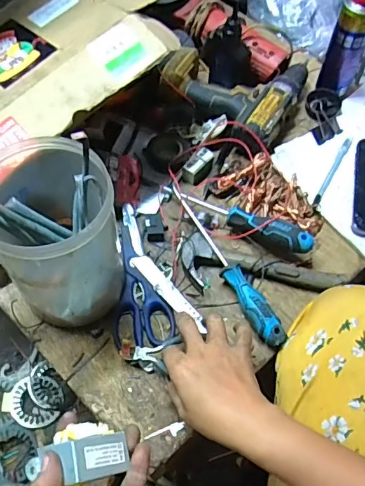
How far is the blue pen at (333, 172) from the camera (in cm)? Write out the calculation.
Opposite edges: (350, 137), (313, 208)
True size across the view ~ 11.5 cm
Size in pixels = sqrt((350 - 313)**2 + (208 - 137)**2) = 80 px
Focal length ~ 460 px
Depth = focal length * true size / size in pixels = 460 * 11.5 / 80 = 66.1 cm
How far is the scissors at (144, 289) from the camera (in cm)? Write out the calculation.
Opposite edges: (134, 210), (134, 342)
True size across the view ~ 16.9 cm
Size in pixels = 342 - 210 = 132 px
Depth = focal length * true size / size in pixels = 460 * 16.9 / 132 = 58.9 cm
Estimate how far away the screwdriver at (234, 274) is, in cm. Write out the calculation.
Opposite edges: (173, 185), (281, 345)
True size across the view ~ 24.6 cm
Size in pixels = sqrt((281 - 173)**2 + (345 - 185)**2) = 193 px
Depth = focal length * true size / size in pixels = 460 * 24.6 / 193 = 58.6 cm
